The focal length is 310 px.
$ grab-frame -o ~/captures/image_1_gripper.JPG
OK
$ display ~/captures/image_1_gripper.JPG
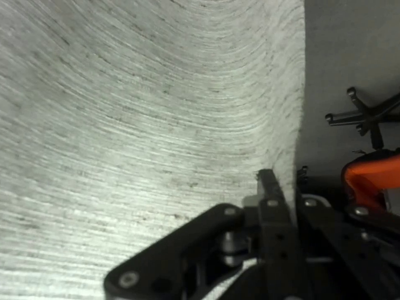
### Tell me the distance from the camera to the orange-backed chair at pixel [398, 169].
2.1 meters

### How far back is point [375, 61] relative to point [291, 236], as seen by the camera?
1.9 meters

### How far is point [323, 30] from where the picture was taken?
1.8 meters

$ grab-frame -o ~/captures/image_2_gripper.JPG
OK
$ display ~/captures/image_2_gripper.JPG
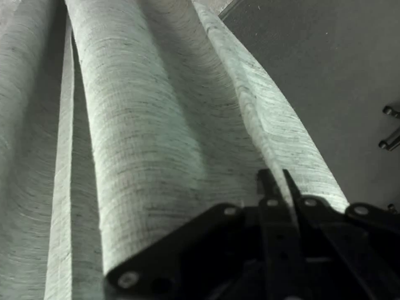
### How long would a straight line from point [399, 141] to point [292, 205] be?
2.8 meters

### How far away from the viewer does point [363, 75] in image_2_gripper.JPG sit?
1.9 meters

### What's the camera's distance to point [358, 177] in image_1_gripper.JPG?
2.2 meters

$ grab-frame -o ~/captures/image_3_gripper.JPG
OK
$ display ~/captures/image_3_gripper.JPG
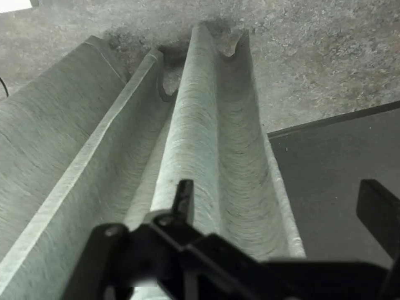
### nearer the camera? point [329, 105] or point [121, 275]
Point [121, 275]

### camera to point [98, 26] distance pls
1.2 meters

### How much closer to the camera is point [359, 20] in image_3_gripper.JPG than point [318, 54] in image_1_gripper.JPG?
0.8 meters

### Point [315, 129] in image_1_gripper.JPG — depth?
2.8 meters

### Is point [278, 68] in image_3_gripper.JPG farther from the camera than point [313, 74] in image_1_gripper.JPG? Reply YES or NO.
NO

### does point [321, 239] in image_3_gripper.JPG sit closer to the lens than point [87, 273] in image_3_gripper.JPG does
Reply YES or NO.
NO

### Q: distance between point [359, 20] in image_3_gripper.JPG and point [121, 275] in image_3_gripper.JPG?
1.4 meters

